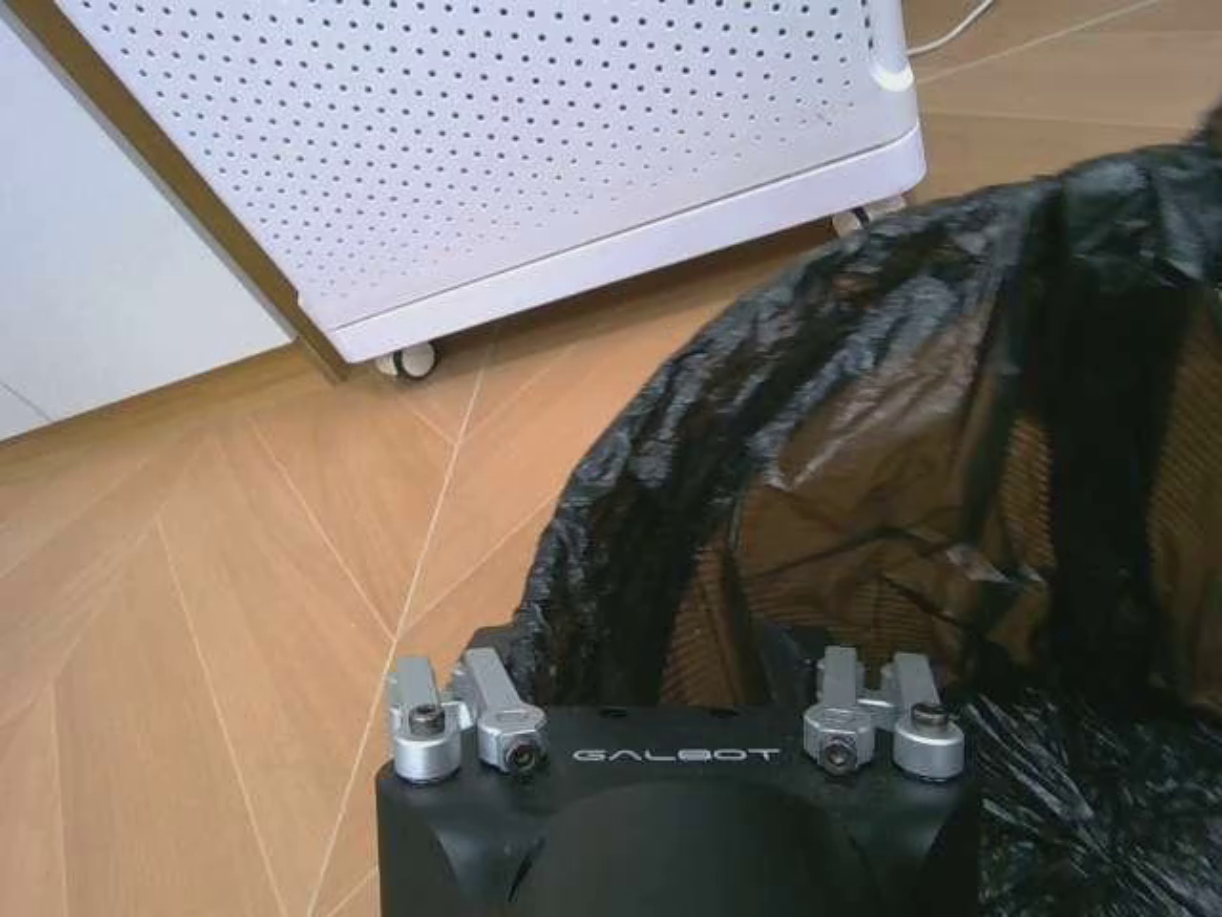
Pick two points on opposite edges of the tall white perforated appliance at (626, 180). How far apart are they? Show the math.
Real size ≈ 60.1 cm
Edges: (209, 180), (917, 180)
Apparent size = 917 − 209 = 708 px
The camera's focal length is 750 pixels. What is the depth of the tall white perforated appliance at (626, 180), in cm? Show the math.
Depth = focal length × real size ÷ apparent size = 750 × 60.1 ÷ 708 = 63.7 cm
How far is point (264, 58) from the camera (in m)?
0.566
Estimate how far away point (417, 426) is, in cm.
73.3
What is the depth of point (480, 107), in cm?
57.9
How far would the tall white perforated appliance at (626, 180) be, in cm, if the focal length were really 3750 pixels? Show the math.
Depth = focal length × real size ÷ apparent size = 3750 × 60.1 ÷ 708 = 318.3 cm
